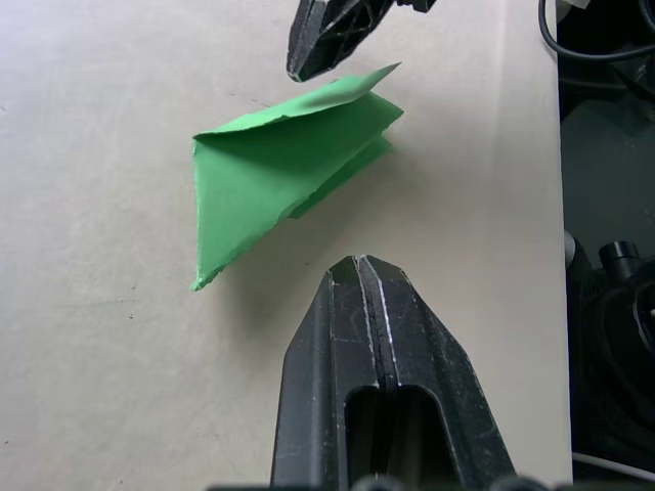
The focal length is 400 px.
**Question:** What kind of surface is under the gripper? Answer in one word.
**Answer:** Table

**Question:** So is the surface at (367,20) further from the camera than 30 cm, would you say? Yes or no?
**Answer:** No

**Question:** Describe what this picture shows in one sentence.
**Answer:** Black robot gripper fingers are over a pale tabletop where a folded piece of green paper lies, with dark equipment and cables off the right edge.

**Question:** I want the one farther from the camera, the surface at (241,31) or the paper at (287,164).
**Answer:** The surface at (241,31)

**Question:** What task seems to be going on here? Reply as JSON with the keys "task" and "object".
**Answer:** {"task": "handling or folding paper", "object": "folded green paper"}

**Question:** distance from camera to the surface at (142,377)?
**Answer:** 13.4 cm

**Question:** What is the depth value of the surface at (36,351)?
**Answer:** 12.8 cm

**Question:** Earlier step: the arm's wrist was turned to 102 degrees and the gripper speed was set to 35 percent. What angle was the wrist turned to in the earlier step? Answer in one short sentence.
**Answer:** The wrist was turned to 102 degrees.

